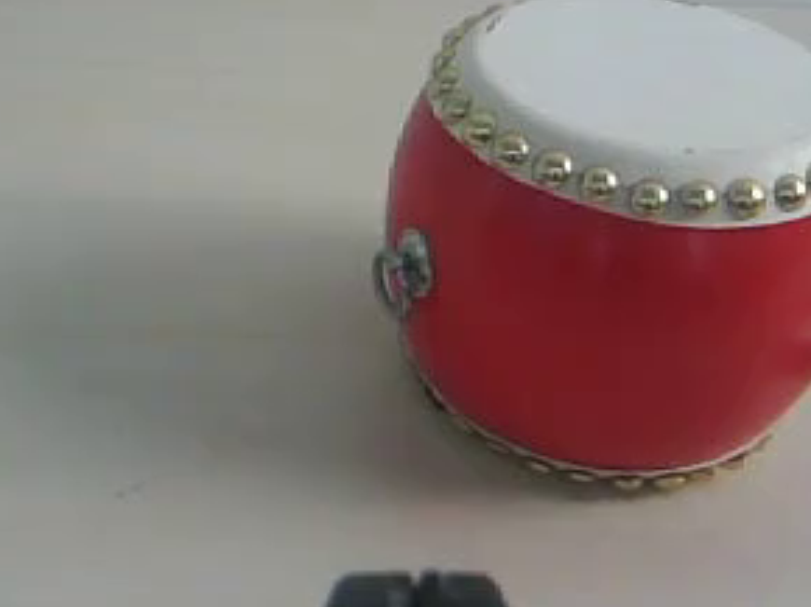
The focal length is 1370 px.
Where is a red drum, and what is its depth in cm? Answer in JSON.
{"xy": [627, 230], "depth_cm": 34.1}
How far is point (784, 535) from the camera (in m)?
0.395
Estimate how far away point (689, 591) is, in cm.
37.2
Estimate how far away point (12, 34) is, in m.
0.608
